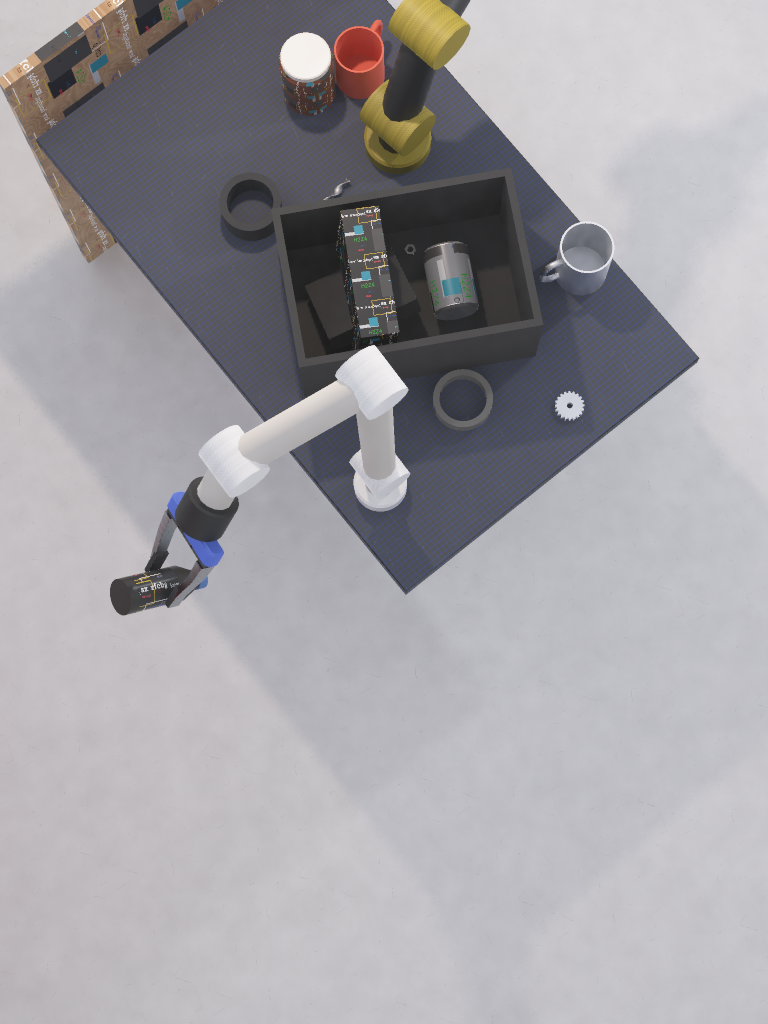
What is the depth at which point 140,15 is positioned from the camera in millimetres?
3049

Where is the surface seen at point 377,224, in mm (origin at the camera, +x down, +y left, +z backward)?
(-442, 10, -2921)

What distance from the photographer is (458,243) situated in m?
3.041

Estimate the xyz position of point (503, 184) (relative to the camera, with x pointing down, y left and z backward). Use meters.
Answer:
(-0.516, -0.188, -2.992)

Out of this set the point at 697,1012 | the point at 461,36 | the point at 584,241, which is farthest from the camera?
the point at 697,1012

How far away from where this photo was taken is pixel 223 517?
2.501m

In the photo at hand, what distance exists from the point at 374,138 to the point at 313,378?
44.0cm

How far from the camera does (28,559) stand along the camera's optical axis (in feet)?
11.905

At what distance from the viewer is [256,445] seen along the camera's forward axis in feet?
7.994

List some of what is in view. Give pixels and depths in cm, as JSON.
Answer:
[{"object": "mug", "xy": [360, 60], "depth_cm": 317.7}, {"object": "bottle", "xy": [147, 589], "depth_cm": 260.2}]

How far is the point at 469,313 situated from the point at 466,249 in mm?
103

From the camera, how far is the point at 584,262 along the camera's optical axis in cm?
310.2

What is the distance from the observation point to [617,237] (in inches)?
147.67

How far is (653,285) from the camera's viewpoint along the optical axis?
12.238 feet

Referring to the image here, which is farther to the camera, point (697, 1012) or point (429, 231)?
point (697, 1012)

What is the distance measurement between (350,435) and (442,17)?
670mm

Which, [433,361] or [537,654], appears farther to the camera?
[537,654]

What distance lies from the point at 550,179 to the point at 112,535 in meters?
1.115
